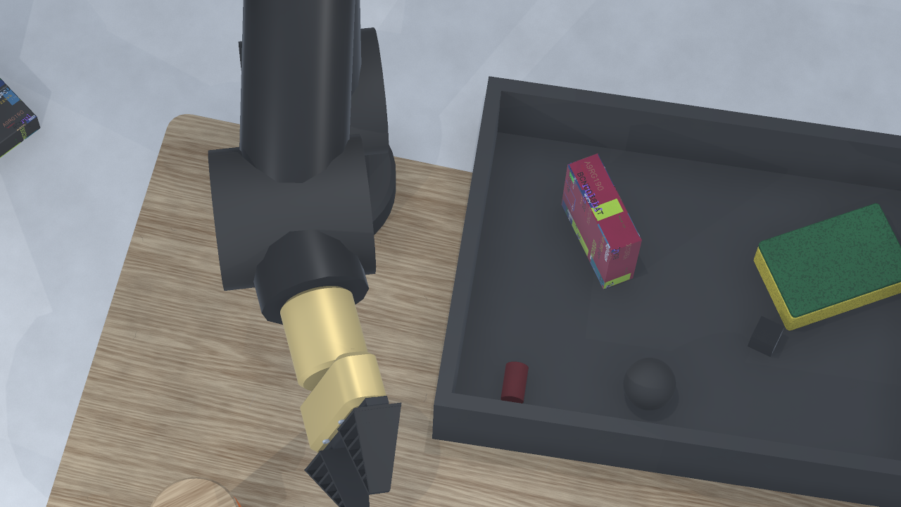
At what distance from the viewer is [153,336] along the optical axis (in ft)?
5.834

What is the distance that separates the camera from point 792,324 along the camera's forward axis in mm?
1778

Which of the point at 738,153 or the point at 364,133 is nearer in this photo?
the point at 364,133

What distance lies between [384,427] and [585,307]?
417mm

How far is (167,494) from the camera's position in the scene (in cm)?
159.0

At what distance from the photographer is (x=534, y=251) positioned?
71.52 inches

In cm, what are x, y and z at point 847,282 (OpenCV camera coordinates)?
(32.8, 2.4, 177.4)

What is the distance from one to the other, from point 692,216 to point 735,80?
0.143 metres

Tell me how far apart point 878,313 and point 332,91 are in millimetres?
572

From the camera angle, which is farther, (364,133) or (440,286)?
(440,286)

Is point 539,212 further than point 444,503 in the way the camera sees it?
Yes

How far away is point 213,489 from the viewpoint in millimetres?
1593

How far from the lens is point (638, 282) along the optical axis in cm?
180.7

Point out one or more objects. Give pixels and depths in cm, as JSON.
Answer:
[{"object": "cylinder", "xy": [514, 382], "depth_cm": 174.5}]

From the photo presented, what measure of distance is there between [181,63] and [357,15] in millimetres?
370

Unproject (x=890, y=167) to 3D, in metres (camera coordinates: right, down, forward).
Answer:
(0.372, -0.073, 1.816)

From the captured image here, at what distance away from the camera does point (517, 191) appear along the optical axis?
1.841 metres

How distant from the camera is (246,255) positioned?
4.849 ft
